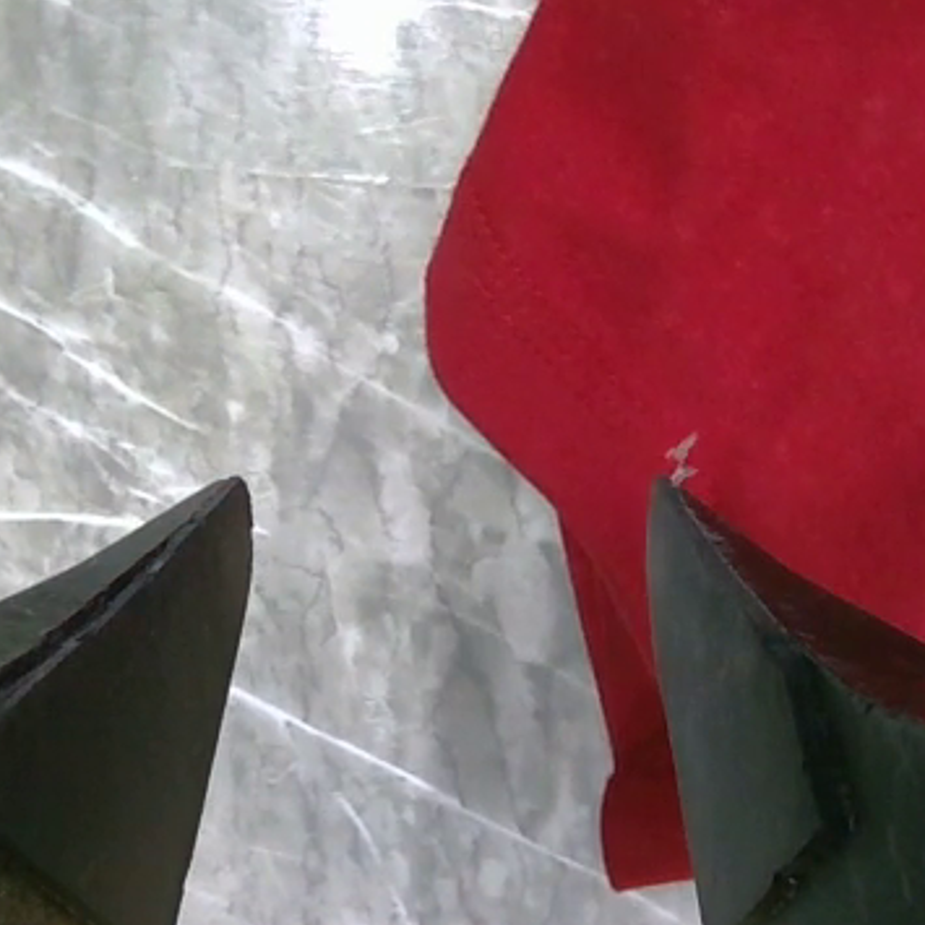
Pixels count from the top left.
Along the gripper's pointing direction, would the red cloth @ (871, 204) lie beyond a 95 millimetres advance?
no

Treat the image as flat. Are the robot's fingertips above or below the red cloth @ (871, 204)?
below

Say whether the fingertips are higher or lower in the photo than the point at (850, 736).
higher

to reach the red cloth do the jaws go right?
yes

